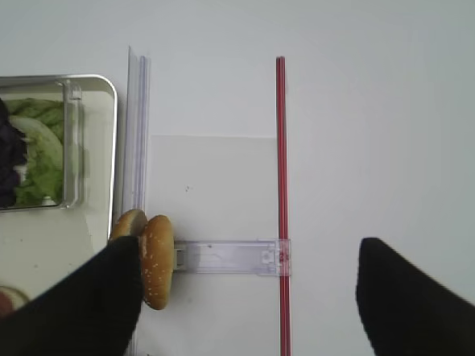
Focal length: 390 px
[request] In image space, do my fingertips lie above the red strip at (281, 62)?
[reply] no
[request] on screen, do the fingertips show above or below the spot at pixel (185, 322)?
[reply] above
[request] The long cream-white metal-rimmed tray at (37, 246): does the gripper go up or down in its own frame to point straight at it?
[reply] down
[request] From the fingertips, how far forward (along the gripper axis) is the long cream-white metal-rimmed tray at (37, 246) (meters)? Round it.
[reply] about 0.28 m
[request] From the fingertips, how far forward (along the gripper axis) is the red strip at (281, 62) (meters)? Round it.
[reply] about 0.38 m
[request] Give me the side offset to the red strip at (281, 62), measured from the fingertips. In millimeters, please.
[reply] right 39 mm
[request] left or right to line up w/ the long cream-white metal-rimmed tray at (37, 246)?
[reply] left
